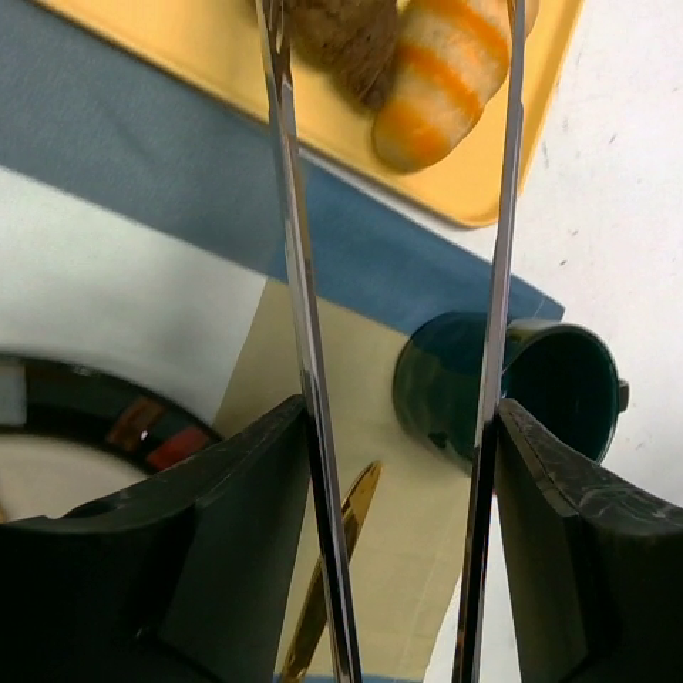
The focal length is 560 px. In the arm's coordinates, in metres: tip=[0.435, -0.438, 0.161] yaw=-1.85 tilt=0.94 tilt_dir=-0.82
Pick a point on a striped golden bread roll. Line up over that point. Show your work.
Striped golden bread roll: pixel (453, 53)
Where the gripper would land: (246, 353)
Error right in the image ~ 0.087 m
Error up in the image ~ 0.137 m
Image right, in the arm's axes = (cos(yaw), sin(yaw)) = (cos(-1.85), sin(-1.85)) = (-0.276, -0.961)
Image up, in the arm's axes = (-sin(yaw), cos(yaw)) = (0.961, -0.276)
Move = error right * image right + error up * image up = 0.087 * (-0.276, -0.961) + 0.137 * (0.961, -0.276) = (0.108, -0.121) m
New position = tip + move = (0.435, -0.438) + (0.108, -0.121) = (0.543, -0.559) m
Distance to move = sqrt(0.108**2 + (-0.121)**2) = 0.162 m
Already lined up (within 0.02 m)? 0.162 >= 0.02, so no
